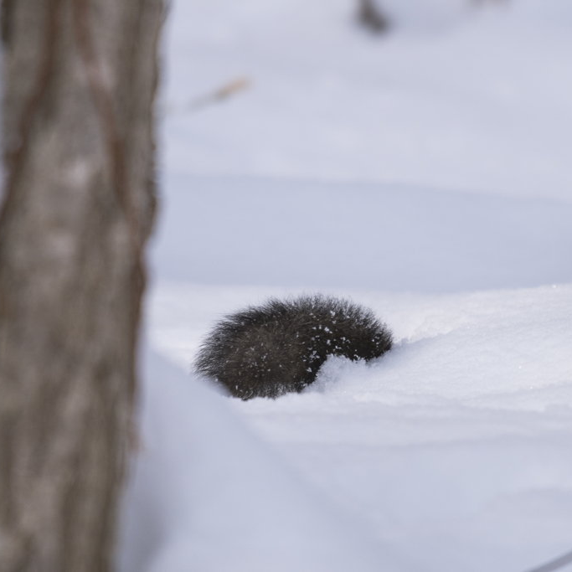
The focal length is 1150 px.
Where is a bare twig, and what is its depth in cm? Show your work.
Location: (215, 95)
Edges: (171, 111), (249, 80)
Span in the image = √((249 - 171)² + (111 - 80)²) = 84 px
Physical span ≈ 8.0 cm
Distance from the camera = focal length · physical span / span in the image = 1150 · 8.0 / 84 = 109.5 cm
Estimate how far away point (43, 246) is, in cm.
74.5
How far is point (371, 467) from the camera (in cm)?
93.6
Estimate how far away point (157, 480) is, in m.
0.819
